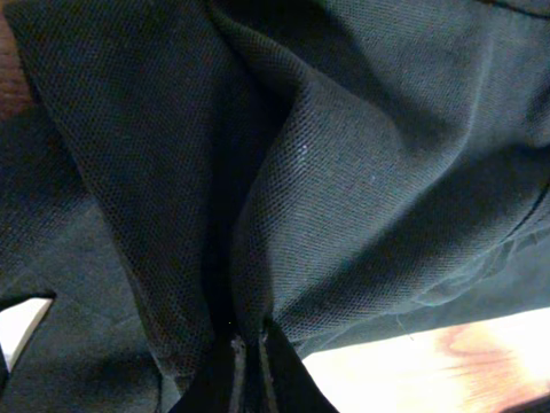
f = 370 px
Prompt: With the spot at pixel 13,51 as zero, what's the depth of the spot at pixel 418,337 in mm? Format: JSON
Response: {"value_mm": 169}

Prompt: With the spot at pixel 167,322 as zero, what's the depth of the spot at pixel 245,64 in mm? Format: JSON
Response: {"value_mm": 21}

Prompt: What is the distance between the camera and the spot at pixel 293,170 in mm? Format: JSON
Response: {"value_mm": 105}

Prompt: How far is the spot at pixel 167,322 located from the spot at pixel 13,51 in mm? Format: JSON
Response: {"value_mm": 85}

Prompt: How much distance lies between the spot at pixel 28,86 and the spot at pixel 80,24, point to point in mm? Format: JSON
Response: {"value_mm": 25}

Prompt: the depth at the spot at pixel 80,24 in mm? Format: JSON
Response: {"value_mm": 94}

